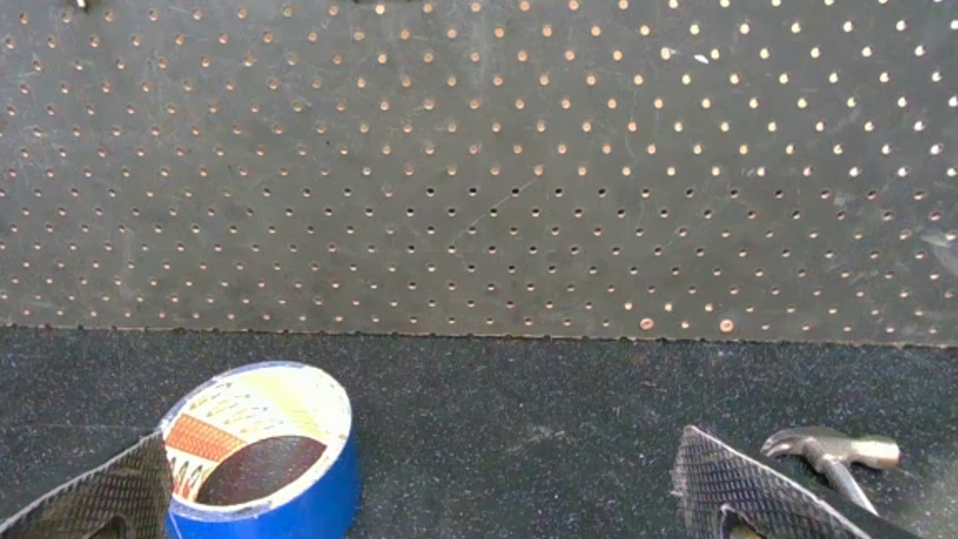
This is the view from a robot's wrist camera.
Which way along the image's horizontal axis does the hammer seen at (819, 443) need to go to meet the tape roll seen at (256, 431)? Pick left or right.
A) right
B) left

B) left

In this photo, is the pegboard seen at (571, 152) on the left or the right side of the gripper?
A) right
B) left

A) right

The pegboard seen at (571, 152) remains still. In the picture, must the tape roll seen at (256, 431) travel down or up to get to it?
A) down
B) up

B) up

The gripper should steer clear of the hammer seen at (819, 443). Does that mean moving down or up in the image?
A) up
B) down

A) up

